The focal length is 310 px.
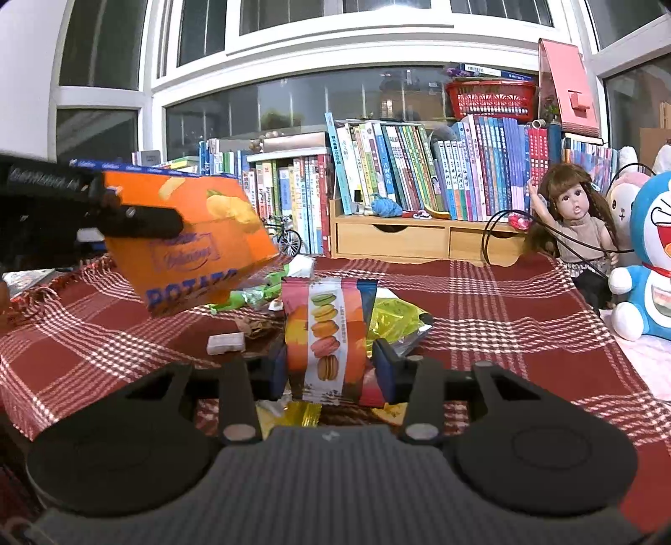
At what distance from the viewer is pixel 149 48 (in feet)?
2.706

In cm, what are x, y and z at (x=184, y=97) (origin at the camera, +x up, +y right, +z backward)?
(60.1, -52.1, -90.1)

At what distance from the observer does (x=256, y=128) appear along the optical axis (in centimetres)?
97.4

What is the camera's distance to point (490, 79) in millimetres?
527

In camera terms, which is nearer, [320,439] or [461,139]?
[320,439]

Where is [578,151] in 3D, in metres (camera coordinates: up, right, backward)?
(0.232, 0.494, -0.448)

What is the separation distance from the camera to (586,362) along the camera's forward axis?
24.4 centimetres

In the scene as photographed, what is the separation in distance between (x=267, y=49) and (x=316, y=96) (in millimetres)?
222

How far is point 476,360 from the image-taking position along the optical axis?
0.292 m

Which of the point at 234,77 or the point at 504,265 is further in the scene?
the point at 234,77

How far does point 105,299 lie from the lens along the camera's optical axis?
0.453m

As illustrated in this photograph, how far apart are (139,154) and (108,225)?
3.362 ft

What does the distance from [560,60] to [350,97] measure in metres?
0.624

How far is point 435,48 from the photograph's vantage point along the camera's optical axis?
64.9 centimetres

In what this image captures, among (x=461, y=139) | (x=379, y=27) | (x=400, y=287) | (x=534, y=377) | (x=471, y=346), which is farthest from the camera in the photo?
(x=379, y=27)

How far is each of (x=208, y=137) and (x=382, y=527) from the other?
1.217 meters

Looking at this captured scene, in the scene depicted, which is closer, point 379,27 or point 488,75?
point 488,75

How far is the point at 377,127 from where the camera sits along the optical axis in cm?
66.2

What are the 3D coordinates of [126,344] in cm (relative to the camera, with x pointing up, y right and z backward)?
(-9.8, -26.0, -32.8)

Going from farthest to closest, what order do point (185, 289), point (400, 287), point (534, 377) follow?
point (400, 287)
point (534, 377)
point (185, 289)

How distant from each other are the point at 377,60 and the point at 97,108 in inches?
35.65

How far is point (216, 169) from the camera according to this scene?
2.353 ft

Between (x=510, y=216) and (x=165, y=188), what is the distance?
0.621 metres
